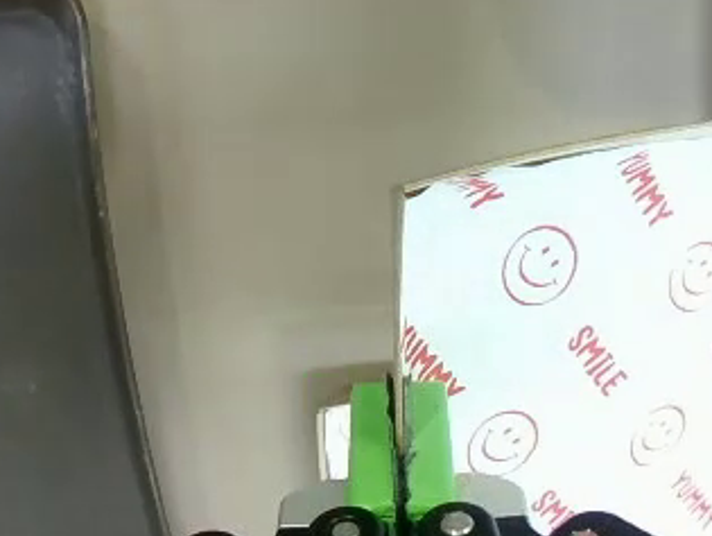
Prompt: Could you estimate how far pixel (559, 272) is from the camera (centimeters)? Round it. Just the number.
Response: 16

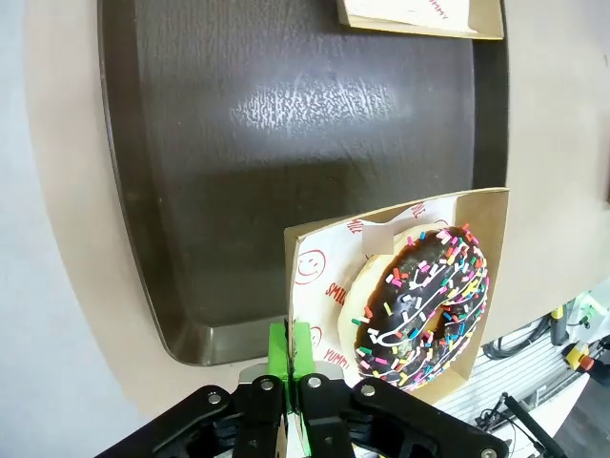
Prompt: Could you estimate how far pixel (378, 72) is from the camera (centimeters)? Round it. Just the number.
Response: 22

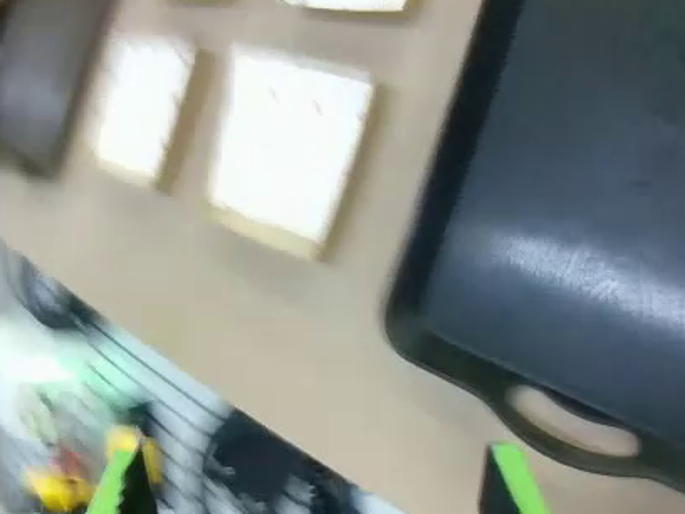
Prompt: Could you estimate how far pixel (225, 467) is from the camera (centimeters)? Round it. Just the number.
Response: 66

